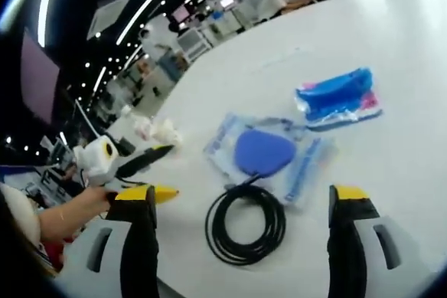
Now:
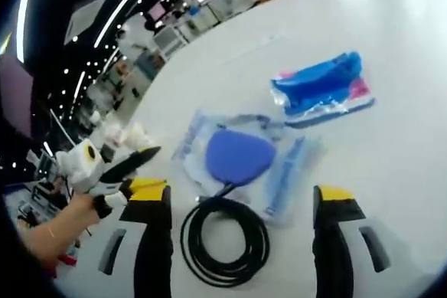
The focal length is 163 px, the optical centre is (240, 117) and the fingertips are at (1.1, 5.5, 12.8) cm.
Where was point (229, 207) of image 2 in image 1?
[255, 194]
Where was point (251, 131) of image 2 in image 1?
[276, 131]
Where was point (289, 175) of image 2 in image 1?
[307, 166]
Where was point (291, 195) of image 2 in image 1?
[308, 184]
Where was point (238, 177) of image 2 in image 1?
[263, 169]
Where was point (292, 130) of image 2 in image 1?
[311, 133]
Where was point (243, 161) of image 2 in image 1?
[268, 156]
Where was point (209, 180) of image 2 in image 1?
[236, 172]
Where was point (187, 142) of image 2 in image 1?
[218, 138]
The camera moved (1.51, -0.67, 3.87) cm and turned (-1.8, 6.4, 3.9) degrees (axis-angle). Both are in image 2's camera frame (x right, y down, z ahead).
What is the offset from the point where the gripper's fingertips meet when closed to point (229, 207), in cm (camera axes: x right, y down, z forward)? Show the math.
In image 1: (255, 194)
Lens distortion: too large to triangulate
Depth by eye: about 15.4 cm
Right of the camera: about -1.2 cm
Down from the camera: about 9.7 cm
Offset = (right, down, depth) - fingertips = (-1.2, 9.7, 15.4) - (1.1, 5.5, 12.8) = (-2.3, 4.2, 2.6) cm
Would the fingertips close on that exact spot? no
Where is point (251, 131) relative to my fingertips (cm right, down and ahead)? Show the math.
In image 1: (276, 131)
Lens distortion: small
With the camera's turn undone = (276, 131) rotated by (1.8, -6.4, -3.9) degrees = (258, 124)
Shift in x = 258 - 251 = 7 px, too small to triangulate
Depth by eye: about 22.8 cm
Right of the camera = (x - centre x) * depth / focal length = (251 - 240) * 22.8 / 163 = 1.5 cm
Down from the camera = (y - centre y) * depth / focal length = (131 - 117) * 22.8 / 163 = 2.0 cm
Offset = (right, down, depth) - fingertips = (1.5, 2.0, 22.8) - (1.1, 5.5, 12.8) = (0.4, -3.5, 10.0) cm
Would the fingertips close on that exact spot? no
